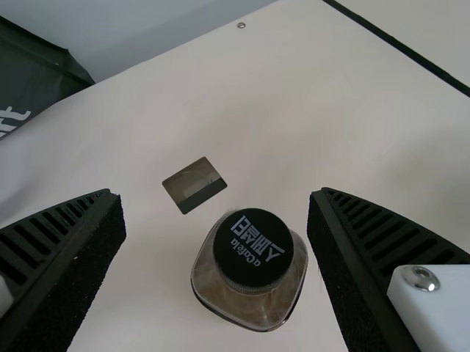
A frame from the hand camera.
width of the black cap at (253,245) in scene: 3.9 cm
